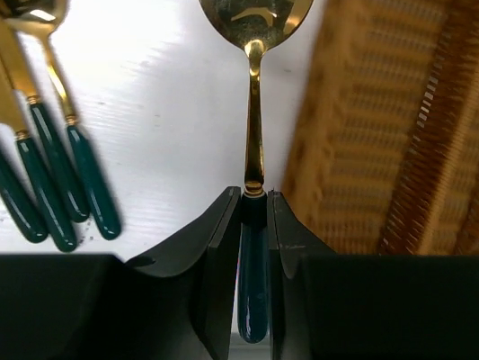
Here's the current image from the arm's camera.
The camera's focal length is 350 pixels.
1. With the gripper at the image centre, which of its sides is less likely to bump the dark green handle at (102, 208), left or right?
Right
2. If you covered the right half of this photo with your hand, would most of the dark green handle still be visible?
Yes
